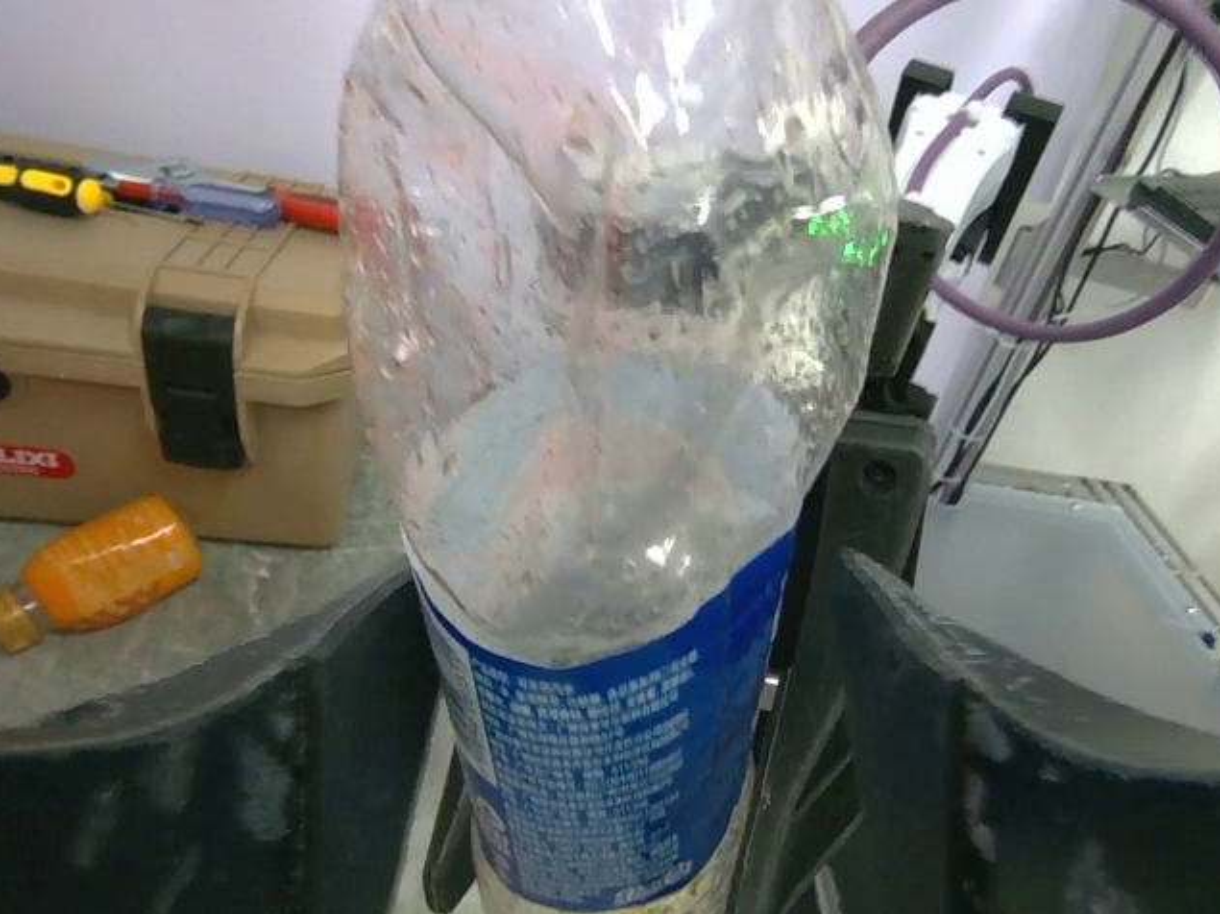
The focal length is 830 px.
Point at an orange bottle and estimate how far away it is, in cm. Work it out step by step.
Position in the image: (125, 557)
Endpoints: (65, 535), (110, 624)
Span in pixels = √((110 − 65)² + (624 − 535)²) = 100 px
True span ≈ 6.3 cm
Distance from the camera = focal length × true span / span in pixels = 830 × 6.3 / 100 = 52.3 cm
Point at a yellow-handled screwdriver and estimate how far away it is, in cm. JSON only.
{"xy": [35, 183], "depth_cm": 50.4}
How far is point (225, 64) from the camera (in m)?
0.636
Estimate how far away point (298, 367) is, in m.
0.508
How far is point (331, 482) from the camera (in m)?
0.596
